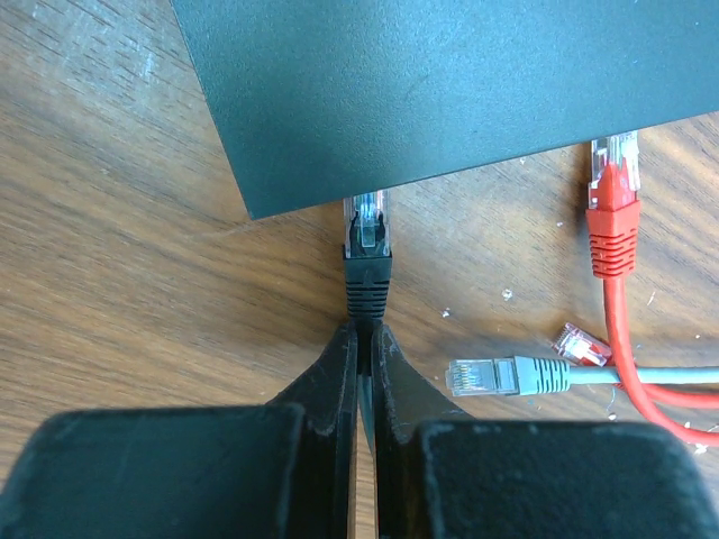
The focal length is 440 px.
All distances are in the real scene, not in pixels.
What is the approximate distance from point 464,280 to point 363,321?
37 millimetres

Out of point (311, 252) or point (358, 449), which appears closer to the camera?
point (311, 252)

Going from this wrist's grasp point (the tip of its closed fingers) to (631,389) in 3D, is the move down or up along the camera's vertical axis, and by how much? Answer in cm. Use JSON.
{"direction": "down", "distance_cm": 2.2}

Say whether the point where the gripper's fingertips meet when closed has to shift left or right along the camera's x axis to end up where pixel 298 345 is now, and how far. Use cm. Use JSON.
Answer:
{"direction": "left", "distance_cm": 2.3}

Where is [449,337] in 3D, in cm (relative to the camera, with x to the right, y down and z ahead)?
(2.9, 2.2, 15.9)

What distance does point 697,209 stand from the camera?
5.66 inches

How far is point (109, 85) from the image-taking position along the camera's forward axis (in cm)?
10.2

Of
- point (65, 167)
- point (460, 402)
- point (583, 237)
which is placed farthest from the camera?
point (460, 402)

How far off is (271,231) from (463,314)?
0.072m

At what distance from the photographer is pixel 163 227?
0.122 meters

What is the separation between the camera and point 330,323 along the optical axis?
148mm

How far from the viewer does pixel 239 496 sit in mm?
30

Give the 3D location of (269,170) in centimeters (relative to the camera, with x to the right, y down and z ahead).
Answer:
(-2.1, -2.3, 9.5)

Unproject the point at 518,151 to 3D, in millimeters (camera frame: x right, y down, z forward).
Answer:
(33, -28, 98)

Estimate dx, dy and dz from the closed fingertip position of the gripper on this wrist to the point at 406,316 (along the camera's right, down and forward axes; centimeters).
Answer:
(1.4, -0.4, 0.2)

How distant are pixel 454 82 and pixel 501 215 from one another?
0.055 metres

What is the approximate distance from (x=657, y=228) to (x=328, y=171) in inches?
4.59

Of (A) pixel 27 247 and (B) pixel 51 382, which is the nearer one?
(A) pixel 27 247

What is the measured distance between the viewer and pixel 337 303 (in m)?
0.144

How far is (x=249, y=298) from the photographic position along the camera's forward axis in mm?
139

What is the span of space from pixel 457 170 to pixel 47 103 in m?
0.097

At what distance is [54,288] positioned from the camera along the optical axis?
12.8 centimetres

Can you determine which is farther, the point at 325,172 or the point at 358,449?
the point at 358,449

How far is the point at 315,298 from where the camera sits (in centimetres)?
14.2

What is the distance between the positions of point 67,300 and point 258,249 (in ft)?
0.195

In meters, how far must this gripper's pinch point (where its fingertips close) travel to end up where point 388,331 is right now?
0.018

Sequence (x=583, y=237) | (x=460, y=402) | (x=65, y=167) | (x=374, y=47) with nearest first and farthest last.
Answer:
(x=374, y=47)
(x=65, y=167)
(x=583, y=237)
(x=460, y=402)
